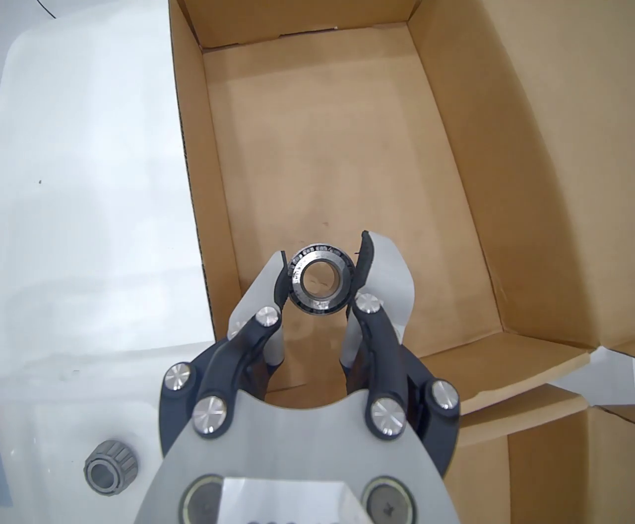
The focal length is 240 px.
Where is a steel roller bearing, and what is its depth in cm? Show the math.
Position in the image: (316, 297)
Edges: (321, 243), (321, 314)
Span in pixels = 314 - 243 = 71 px
Physical span ~ 3.5 cm
Distance = focal length * physical span / span in pixels = 240 * 3.5 / 71 = 11.8 cm
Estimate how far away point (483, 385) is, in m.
0.122
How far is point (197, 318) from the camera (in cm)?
18.0
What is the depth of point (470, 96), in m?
0.166
